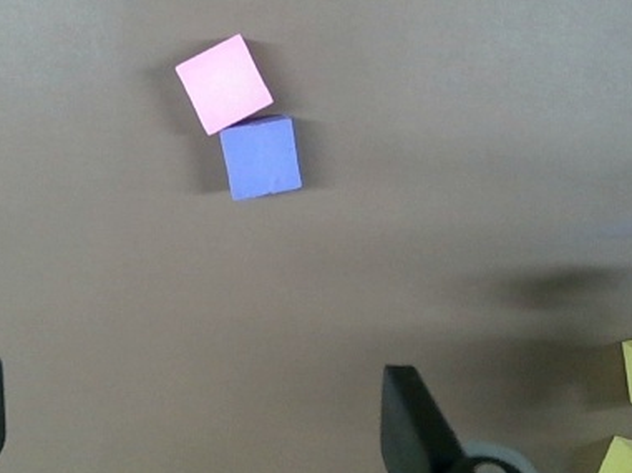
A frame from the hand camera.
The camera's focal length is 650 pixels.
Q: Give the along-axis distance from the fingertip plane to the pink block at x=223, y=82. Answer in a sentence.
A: To be level with the pink block at x=223, y=82, the gripper must still advance 365 mm.
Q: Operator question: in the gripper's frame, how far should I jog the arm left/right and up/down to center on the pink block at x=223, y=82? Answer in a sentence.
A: The in-plane displacement from the gripper axis to the pink block at x=223, y=82 amounts to 1 mm to the right and 89 mm up.
